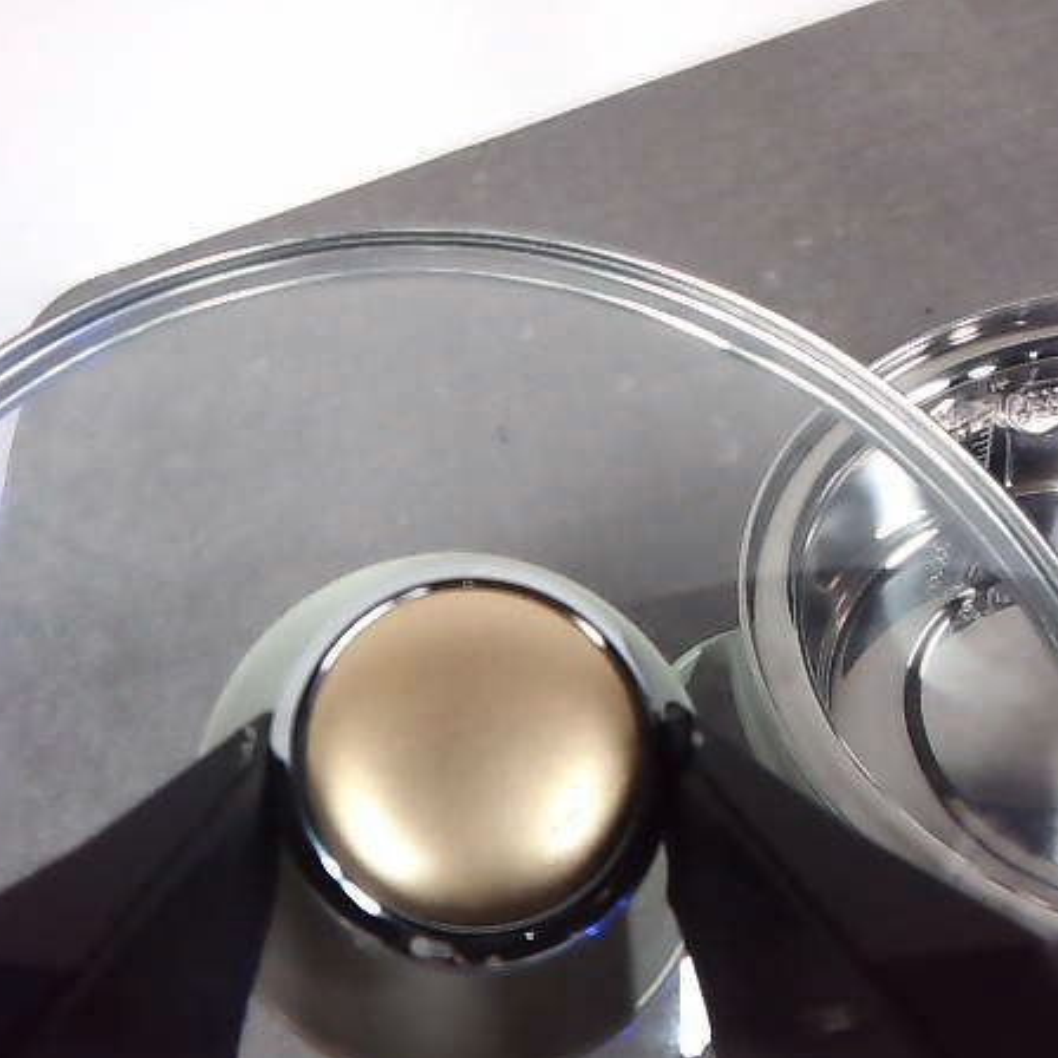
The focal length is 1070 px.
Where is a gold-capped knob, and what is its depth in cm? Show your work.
Position in the image: (471, 759)
Opposite edges: (472, 586), (472, 926)
Apparent span = 926 − 586 = 340 px
Real span ≈ 3.5 cm
Distance = focal length × real span / apparent span = 1070 × 3.5 / 340 = 11.0 cm
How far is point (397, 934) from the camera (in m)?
0.11
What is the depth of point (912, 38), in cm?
72.2
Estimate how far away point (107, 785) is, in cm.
56.7
